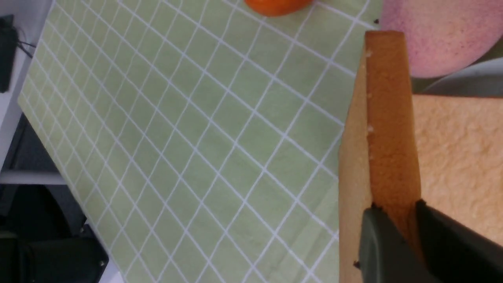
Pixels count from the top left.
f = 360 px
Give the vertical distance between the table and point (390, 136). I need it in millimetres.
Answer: 155 mm
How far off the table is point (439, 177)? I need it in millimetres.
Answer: 48 mm
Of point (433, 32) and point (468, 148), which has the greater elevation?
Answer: Point (433, 32)
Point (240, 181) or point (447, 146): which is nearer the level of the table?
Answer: Point (240, 181)
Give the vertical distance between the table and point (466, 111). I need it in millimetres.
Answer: 44 mm
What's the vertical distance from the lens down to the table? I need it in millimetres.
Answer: 286 mm
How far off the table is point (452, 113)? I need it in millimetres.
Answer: 46 mm
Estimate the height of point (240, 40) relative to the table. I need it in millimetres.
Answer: 0 mm
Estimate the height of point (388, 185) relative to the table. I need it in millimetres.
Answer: 163 mm
